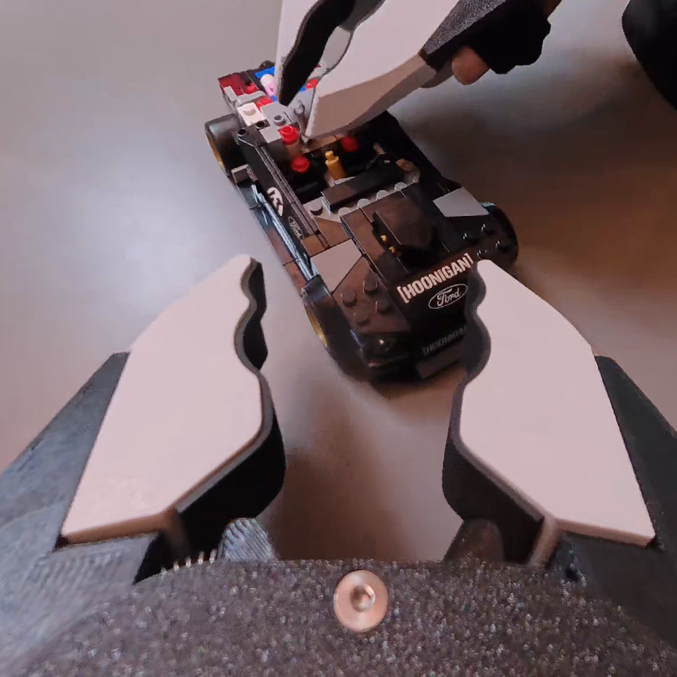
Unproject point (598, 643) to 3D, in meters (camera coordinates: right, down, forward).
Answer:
(0.027, 0.031, 0.048)

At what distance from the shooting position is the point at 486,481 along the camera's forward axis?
68mm

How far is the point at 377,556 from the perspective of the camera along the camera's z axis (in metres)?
0.14

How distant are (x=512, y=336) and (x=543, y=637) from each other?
2.23 inches

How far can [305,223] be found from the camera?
15.6cm

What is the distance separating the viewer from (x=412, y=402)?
0.521 feet

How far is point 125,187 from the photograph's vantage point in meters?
0.20

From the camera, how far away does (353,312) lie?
14.2 centimetres

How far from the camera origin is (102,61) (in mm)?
236

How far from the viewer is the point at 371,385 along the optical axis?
162 mm

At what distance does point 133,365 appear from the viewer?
0.293 ft

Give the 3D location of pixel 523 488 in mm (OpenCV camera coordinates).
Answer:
(27, 21, 66)

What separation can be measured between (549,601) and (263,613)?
0.103ft

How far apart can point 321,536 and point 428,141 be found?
175 millimetres

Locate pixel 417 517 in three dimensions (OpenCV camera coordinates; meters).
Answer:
(0.026, 0.055, 0.146)
